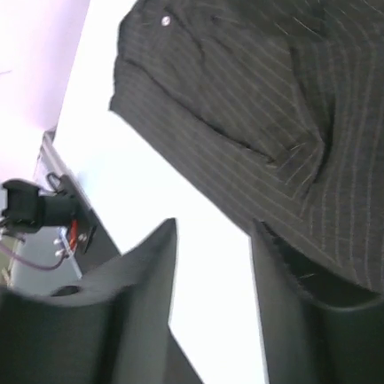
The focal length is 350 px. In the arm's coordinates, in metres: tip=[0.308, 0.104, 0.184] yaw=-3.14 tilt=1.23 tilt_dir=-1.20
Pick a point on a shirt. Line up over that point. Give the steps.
Shirt: pixel (355, 122)
Going straight down, the gripper lands at: (365, 231)
Offset right in the image ≈ 0.001 m
Offset up in the image ≈ 0.085 m
Image right, in the arm's axes = (cos(yaw), sin(yaw)) = (cos(-3.14), sin(-3.14)) = (-1.000, -0.002)
Image up, in the arm's axes = (-sin(yaw), cos(yaw)) = (0.002, -1.000)
Move = offset right * image right + offset up * image up = 0.001 * (-1.000, -0.002) + 0.085 * (0.002, -1.000) = (-0.001, -0.085) m
Target = tip + move = (0.308, 0.104) + (-0.001, -0.085) = (0.307, 0.019) m
Distance to move = sqrt((-0.001)^2 + (-0.085)^2) = 0.085 m
Lined up before moving (within 0.02 m)? 0.085 >= 0.02, so no
